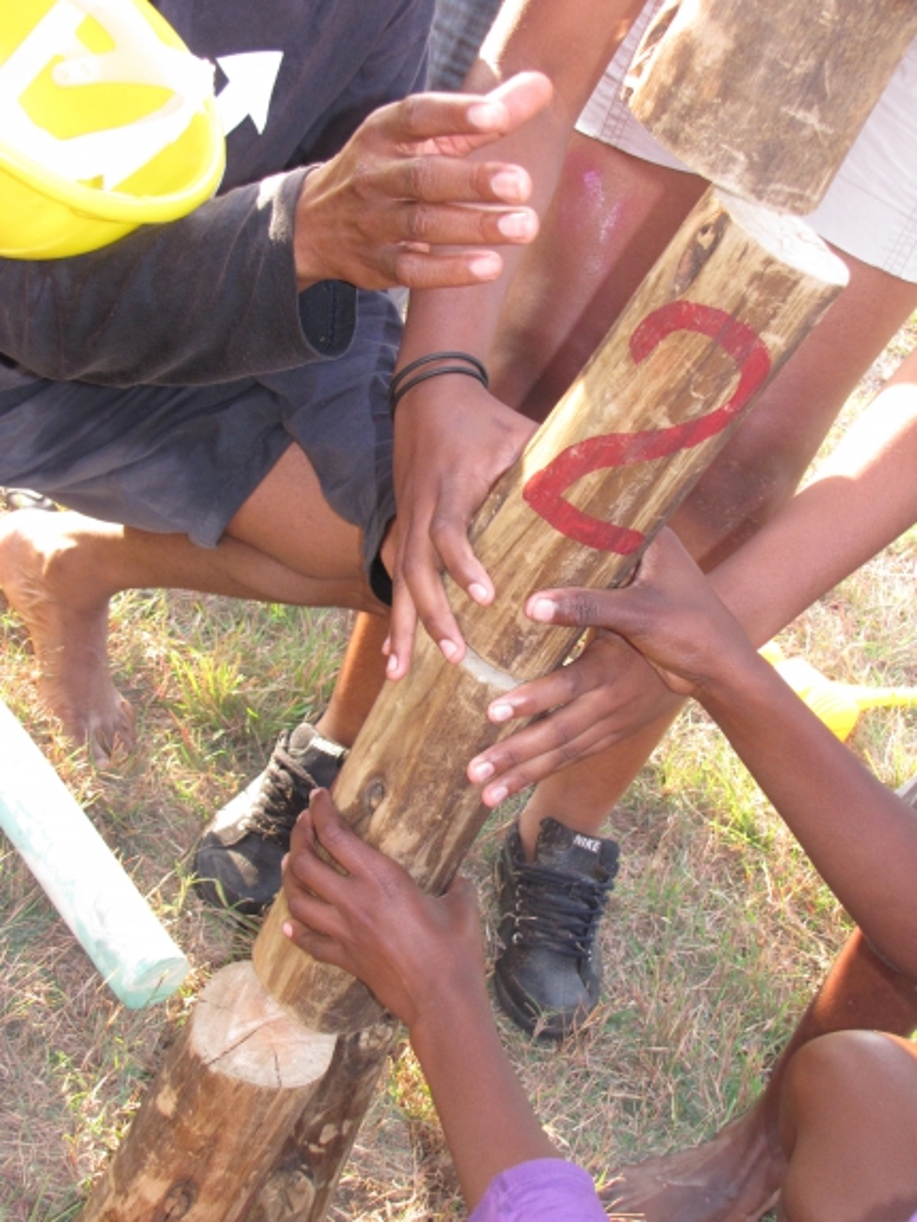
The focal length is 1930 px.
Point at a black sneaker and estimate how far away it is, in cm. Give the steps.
Pixel: (551, 926)
Endpoints: (542, 1035), (561, 824)
Size in pixels = √((561 − 542)² + (1035 − 824)²) = 212 px
True size ≈ 18.2 cm
Distance = focal length × true size / size in pixels = 1930 × 18.2 / 212 = 165.7 cm
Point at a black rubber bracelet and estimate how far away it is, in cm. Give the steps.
Pixel: (427, 376)
Endpoints: (389, 393), (485, 372)
Size in pixels = √((485 − 389)² + (393 − 372)²) = 98 px
True size ≈ 6.8 cm
Distance = focal length × true size / size in pixels = 1930 × 6.8 / 98 = 133.9 cm
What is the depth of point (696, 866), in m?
1.82
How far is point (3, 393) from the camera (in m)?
1.44
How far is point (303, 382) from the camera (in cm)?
147.5
